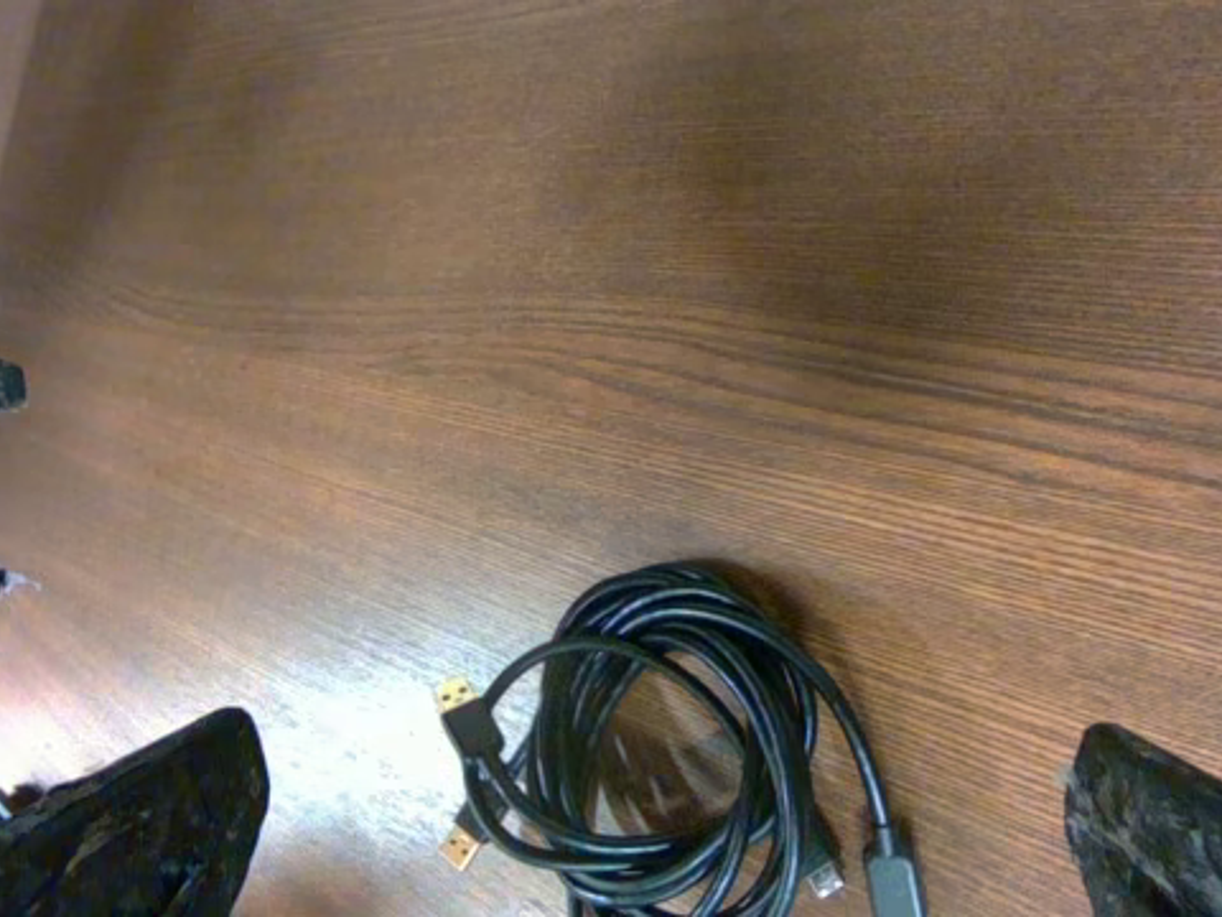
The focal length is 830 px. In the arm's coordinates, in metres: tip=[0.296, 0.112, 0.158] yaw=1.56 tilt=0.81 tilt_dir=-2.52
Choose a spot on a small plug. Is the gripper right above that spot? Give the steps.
Small plug: pixel (889, 857)
Spot straight below the gripper: (995, 679)
Offset right in the image ≈ -0.030 m
Offset up in the image ≈ -0.049 m
Image right, in the arm's axes = (cos(yaw), sin(yaw)) = (cos(1.56), sin(1.56)) = (0.011, 1.000)
Image up, in the arm's axes = (-sin(yaw), cos(yaw)) = (-1.000, 0.011)
Move = offset right × image right + offset up × image up = -0.030 × (0.011, 1.000) + (-0.049) × (-1.000, 0.011) = (0.049, -0.031) m
Target = tip + move = (0.296, 0.112) + (0.049, -0.031) = (0.345, 0.081) m
Distance to move = √(0.049² + (-0.031)²) = 0.058 m
Lined up (within 0.02 m)? 0.058 ≥ 0.02, so no
